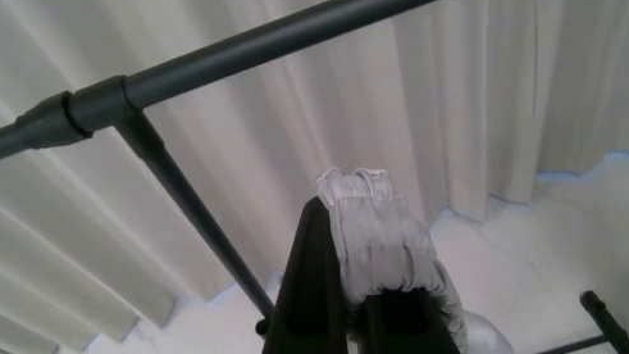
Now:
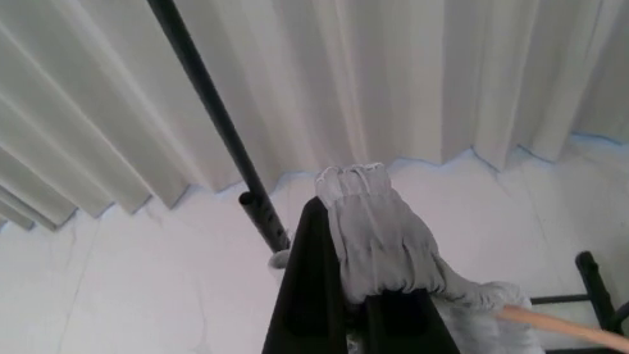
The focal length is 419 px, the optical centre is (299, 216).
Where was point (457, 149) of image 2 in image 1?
[436, 211]
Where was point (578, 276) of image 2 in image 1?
[588, 317]
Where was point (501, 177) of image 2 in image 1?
[484, 230]
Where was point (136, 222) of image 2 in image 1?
[126, 348]
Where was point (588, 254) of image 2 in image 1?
[591, 293]
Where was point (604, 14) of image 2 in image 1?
[543, 75]
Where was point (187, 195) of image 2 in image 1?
[177, 309]
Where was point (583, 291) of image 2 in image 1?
[598, 333]
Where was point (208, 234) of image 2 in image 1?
[205, 346]
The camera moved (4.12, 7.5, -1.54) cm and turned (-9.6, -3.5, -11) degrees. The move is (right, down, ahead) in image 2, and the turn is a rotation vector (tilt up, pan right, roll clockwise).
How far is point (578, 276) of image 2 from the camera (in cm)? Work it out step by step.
In image 1: (588, 317)
Lens distortion: small
Corrected for the turn = (588, 317) rotated by (9.6, 3.5, 11) degrees = (597, 304)
Disparity in y = 304 - 276 = 28 px
Pixels from centre = 304 - 216 = 88 px
Depth = (focal length * move down - pixels from centre * move ahead) / disparity = (419 * 7.5 - 88 * (-1.54)) / 28 = (3142.5 - (-135.52)) / 28 = 3278.02 / 28 = 117.1 cm
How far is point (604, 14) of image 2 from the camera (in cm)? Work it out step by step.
In image 1: (543, 75)
Lens distortion: too large to triangulate
Depth: about 94.9 cm
